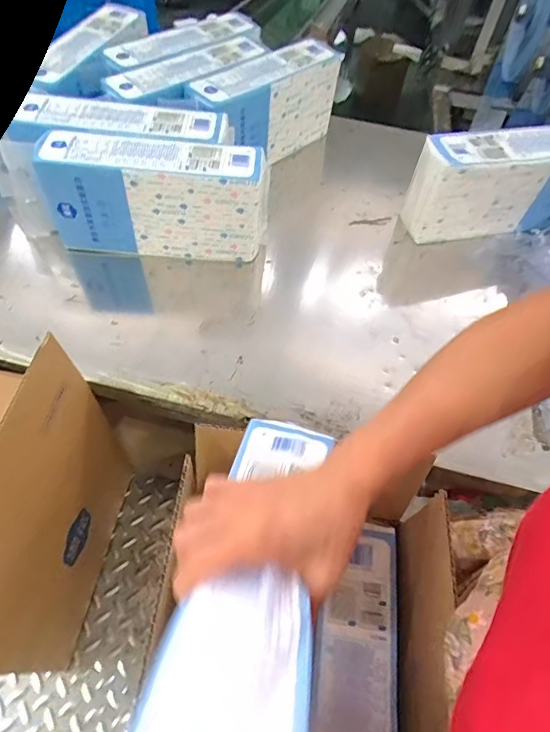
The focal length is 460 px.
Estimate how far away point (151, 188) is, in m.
0.667
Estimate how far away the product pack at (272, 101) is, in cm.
85.2
